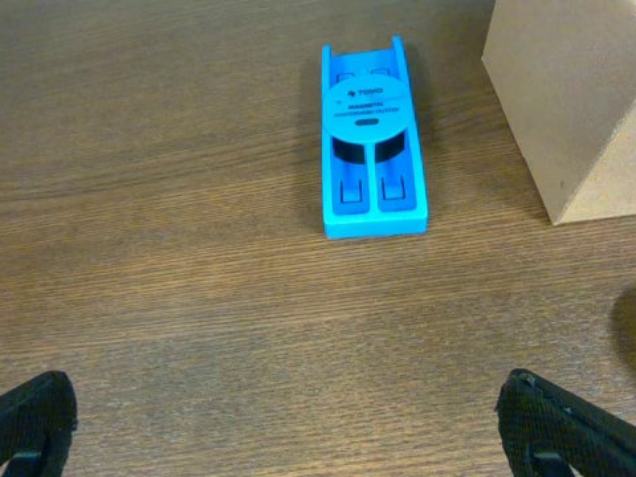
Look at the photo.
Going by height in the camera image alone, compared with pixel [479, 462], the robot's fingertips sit higher.
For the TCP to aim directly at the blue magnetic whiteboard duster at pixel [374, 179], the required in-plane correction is 4.4 cm right and 0.2 cm up.
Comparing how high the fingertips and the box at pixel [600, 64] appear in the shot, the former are lower.
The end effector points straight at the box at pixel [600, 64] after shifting 12.0 cm right and 6.1 cm up.
